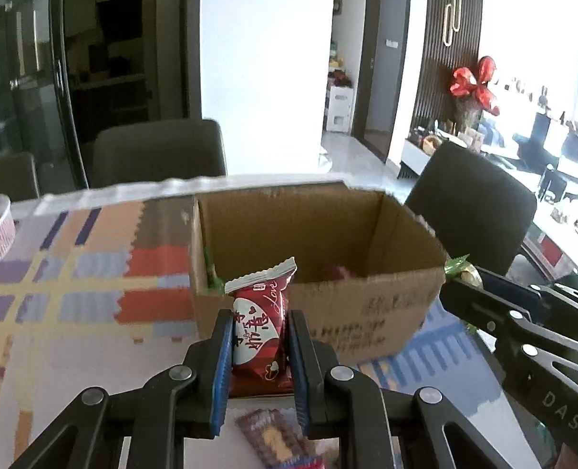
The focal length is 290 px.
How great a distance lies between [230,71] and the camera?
1161mm

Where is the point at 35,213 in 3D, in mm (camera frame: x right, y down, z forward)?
(-593, -57, 498)

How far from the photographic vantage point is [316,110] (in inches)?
54.08

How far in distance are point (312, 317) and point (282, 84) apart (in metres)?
1.29

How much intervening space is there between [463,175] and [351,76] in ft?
10.27

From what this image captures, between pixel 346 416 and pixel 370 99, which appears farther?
pixel 370 99

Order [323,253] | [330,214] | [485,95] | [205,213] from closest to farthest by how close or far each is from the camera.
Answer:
[205,213], [330,214], [323,253], [485,95]

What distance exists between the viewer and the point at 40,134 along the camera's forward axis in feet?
3.74

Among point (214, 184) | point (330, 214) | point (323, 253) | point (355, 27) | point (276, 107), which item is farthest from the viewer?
point (355, 27)

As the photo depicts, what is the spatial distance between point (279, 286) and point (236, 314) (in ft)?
0.07

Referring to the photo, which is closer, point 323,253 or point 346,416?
point 346,416

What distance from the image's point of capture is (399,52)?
269.6 centimetres

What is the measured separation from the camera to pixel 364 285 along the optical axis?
217mm

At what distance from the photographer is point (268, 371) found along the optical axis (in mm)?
98

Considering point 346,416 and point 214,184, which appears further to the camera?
point 214,184

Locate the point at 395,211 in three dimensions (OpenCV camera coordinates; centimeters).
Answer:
(12.8, -2.8, 33.4)

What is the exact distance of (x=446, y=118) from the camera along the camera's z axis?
2301 millimetres

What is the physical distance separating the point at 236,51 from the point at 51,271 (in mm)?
1163

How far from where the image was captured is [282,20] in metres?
1.06

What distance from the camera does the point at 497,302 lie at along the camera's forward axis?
0.375ft

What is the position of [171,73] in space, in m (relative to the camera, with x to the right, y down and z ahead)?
(-0.563, -0.816, 1.223)

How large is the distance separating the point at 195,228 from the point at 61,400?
262 mm

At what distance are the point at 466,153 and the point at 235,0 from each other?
109.2cm
